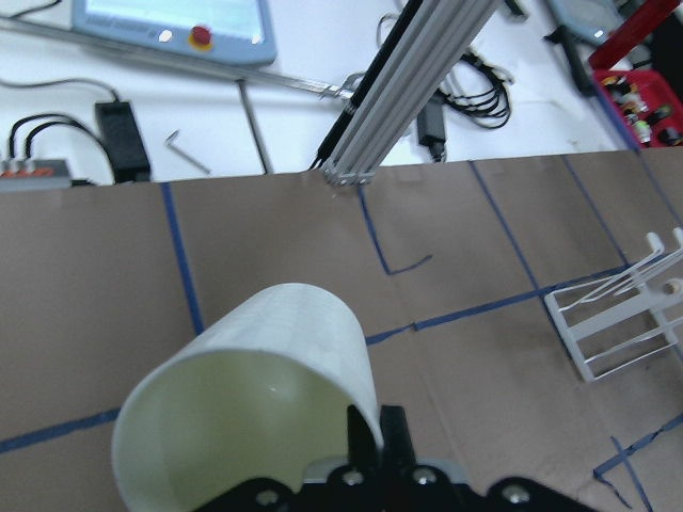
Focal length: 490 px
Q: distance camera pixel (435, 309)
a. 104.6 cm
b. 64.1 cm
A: b
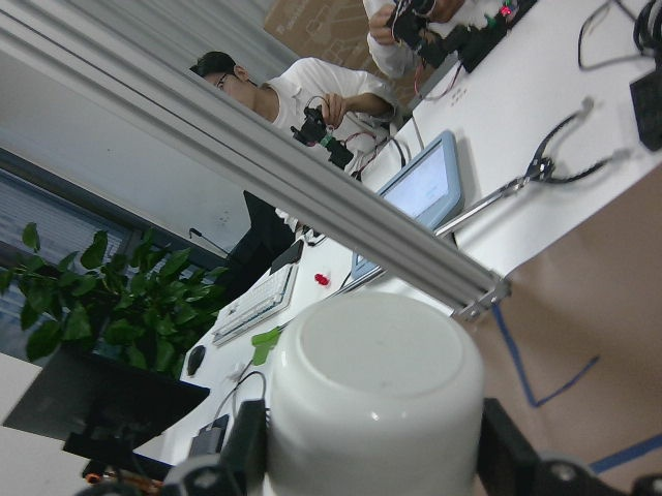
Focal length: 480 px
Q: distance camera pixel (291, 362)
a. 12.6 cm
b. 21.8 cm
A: a
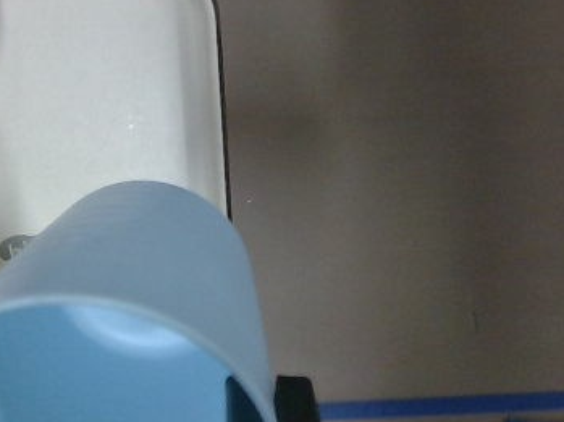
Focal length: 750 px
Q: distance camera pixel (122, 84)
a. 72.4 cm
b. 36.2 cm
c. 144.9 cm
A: b
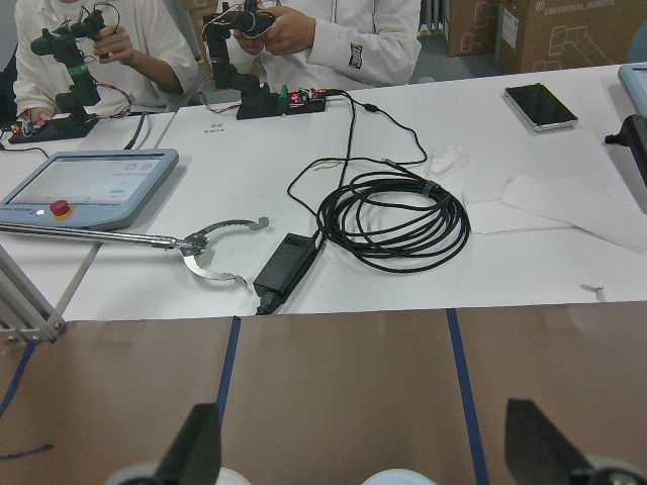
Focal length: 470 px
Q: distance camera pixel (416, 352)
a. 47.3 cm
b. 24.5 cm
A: a
